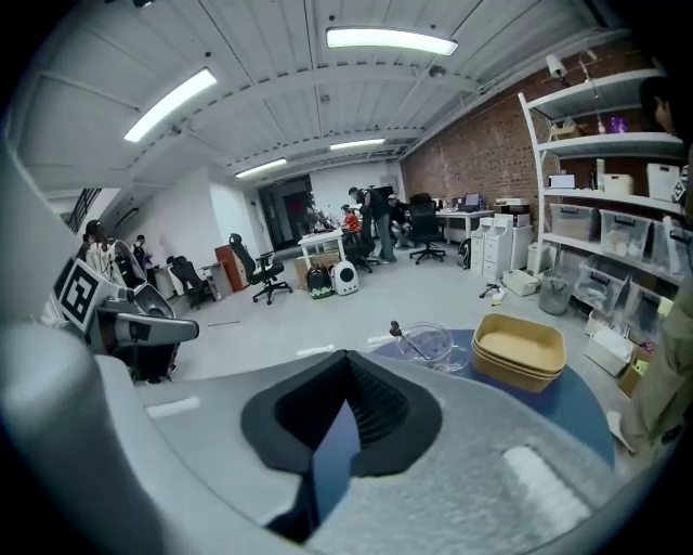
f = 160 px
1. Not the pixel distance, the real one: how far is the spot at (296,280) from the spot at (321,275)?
1.20 m
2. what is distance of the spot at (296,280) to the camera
3.06 m
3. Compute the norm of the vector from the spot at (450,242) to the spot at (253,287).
4.43 m
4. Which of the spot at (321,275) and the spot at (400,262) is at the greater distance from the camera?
The spot at (400,262)
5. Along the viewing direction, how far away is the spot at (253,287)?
3.19 m
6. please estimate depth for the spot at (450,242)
3.28 m
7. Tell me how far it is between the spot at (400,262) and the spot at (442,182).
2.19 m
